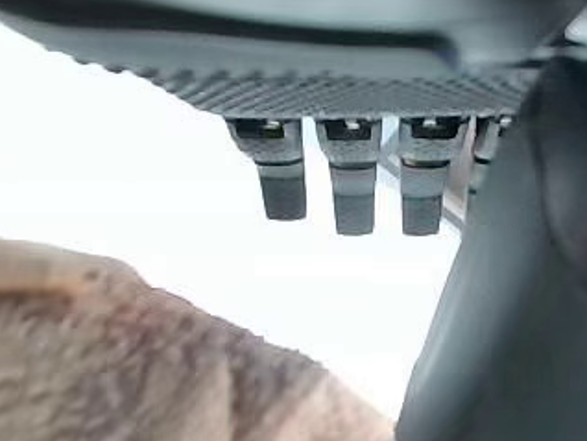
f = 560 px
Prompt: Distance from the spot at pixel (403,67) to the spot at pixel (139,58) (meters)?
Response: about 0.031 m

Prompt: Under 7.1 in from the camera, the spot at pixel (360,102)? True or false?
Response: true

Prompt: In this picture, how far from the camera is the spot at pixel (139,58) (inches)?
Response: about 2.8 in

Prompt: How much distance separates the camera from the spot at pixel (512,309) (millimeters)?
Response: about 57 mm

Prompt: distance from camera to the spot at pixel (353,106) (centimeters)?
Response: about 8.3 cm

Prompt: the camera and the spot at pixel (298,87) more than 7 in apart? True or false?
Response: false

